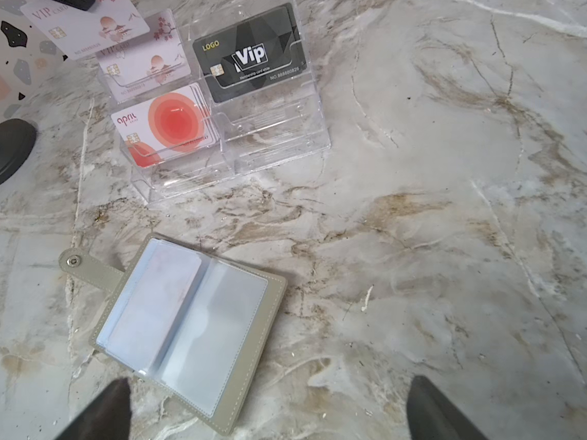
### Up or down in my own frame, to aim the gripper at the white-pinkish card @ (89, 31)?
up

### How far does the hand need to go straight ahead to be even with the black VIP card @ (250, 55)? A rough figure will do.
27 cm

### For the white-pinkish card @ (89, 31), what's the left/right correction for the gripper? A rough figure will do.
left 15 cm

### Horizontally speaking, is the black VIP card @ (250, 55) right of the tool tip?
no

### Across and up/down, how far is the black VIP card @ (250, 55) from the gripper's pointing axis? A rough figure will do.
left 2 cm / up 6 cm

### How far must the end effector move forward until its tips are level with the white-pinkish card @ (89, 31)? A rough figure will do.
26 cm

